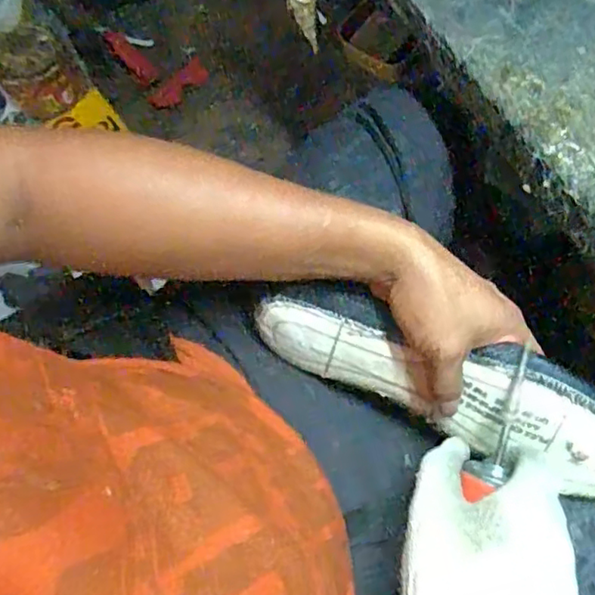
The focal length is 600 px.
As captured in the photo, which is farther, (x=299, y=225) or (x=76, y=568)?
(x=299, y=225)

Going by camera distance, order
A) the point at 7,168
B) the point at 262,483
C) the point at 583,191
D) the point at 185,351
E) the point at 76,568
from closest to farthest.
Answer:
1. the point at 76,568
2. the point at 7,168
3. the point at 262,483
4. the point at 583,191
5. the point at 185,351

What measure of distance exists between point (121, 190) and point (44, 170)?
0.041 metres

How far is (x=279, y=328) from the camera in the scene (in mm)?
436

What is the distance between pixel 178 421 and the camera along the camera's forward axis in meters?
0.351

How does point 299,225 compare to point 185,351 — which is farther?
point 185,351

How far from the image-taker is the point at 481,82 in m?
0.441

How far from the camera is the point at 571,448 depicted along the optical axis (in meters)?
0.399

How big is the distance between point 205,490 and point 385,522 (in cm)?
15.1

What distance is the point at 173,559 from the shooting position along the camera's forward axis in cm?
29.6

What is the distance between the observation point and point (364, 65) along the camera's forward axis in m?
0.544

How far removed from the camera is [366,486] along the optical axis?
43.8 centimetres

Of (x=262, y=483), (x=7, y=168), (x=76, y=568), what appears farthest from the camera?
(x=262, y=483)

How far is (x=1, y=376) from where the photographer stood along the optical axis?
0.897ft

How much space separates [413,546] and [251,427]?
11.8cm

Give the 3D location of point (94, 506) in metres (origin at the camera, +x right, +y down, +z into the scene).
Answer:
(-0.081, 0.083, 0.265)

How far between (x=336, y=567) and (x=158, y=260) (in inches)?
8.43

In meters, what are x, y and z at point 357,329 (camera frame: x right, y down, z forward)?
(0.042, 0.020, 0.415)

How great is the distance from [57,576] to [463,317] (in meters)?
0.245

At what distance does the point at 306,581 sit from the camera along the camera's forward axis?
347mm

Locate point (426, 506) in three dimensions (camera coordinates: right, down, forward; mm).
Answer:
(76, 119, 359)

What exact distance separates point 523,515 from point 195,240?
0.251 metres

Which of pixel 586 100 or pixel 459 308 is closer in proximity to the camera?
pixel 459 308
